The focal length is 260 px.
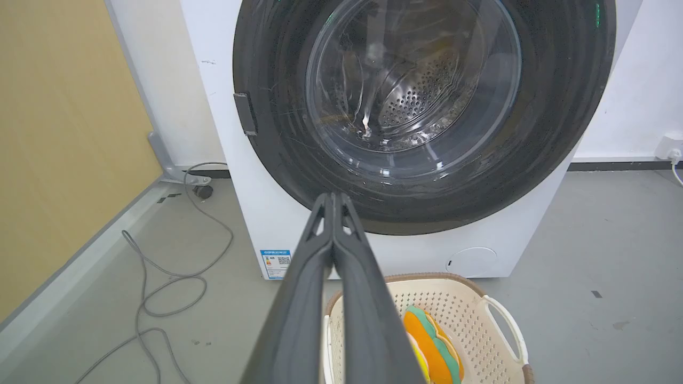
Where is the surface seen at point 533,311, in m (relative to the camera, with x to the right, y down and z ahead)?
(0.458, 0.292, 0.585)

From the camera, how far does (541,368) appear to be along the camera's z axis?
19.24 inches

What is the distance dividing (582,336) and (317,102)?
74.0cm

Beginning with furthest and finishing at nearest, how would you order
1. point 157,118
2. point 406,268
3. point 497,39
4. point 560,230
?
point 157,118 → point 560,230 → point 406,268 → point 497,39

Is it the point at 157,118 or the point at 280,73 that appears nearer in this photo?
the point at 280,73

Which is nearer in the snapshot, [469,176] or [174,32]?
[469,176]

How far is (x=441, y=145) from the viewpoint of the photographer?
464 millimetres

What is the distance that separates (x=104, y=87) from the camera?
2.521 ft

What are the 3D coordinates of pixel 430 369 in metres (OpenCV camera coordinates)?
(0.163, 0.322, 0.446)

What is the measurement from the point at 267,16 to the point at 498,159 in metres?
0.387

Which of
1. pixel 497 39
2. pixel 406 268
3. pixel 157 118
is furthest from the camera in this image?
pixel 157 118

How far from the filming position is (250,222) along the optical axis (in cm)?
54.5

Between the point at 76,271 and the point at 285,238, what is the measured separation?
2.235 ft

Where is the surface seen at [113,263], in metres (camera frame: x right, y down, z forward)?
(-0.695, 0.240, 0.783)

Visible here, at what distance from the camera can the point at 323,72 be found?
1.295ft

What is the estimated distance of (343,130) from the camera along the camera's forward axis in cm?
46.4

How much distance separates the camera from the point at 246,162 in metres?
0.461

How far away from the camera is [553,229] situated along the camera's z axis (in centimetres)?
78.6

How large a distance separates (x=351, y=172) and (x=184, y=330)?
548 mm

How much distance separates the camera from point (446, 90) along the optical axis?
16.62 inches

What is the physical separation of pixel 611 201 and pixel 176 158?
1664 mm

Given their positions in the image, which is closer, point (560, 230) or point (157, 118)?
point (560, 230)

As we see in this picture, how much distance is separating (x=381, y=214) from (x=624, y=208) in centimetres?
97.9
